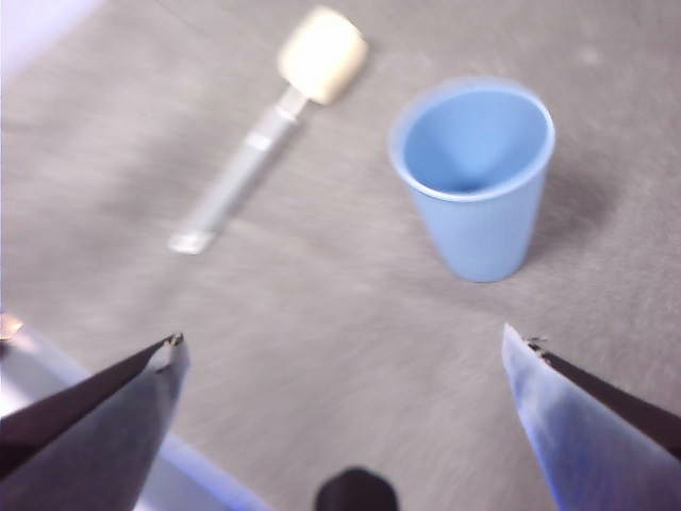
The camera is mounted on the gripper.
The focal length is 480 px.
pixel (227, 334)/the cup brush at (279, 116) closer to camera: pixel (227, 334)
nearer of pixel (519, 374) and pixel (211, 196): pixel (519, 374)
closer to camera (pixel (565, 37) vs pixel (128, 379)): pixel (128, 379)
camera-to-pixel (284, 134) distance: 46.2cm
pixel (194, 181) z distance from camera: 46.9cm
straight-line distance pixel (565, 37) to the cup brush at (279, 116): 27.5cm
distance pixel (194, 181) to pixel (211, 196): 3.3cm
